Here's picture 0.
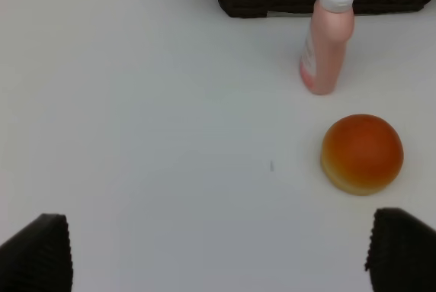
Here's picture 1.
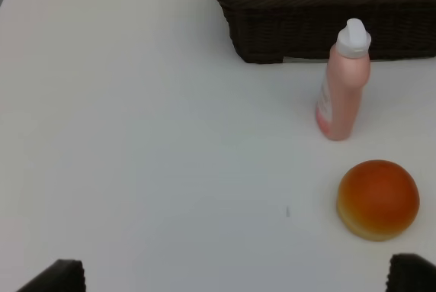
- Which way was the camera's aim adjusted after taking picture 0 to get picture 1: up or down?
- up
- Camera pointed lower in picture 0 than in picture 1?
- yes
